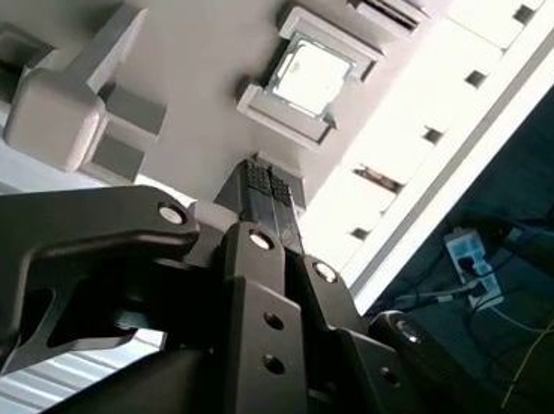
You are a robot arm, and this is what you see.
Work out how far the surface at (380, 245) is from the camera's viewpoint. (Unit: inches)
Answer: 16.3
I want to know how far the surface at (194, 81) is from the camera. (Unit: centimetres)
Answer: 34.4
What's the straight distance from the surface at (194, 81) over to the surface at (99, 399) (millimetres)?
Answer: 291
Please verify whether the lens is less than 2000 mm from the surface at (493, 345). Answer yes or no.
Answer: yes
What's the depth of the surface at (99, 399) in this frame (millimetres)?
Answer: 71
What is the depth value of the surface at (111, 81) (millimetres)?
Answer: 340
